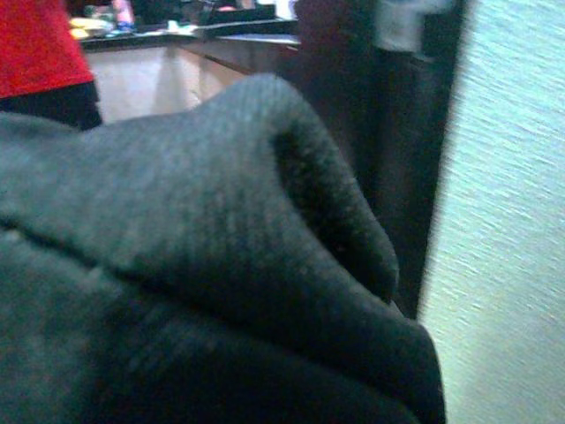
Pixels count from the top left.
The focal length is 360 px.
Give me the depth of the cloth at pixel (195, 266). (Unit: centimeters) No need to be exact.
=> ~6 centimeters
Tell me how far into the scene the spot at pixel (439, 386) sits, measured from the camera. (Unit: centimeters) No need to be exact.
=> ~8 centimeters
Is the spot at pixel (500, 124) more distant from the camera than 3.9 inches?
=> Yes
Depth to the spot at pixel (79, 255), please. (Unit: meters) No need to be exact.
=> ~0.06 meters
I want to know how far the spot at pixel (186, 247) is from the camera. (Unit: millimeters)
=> ~59 millimeters
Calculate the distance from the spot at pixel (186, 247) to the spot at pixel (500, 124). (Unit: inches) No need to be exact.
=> ~7 inches
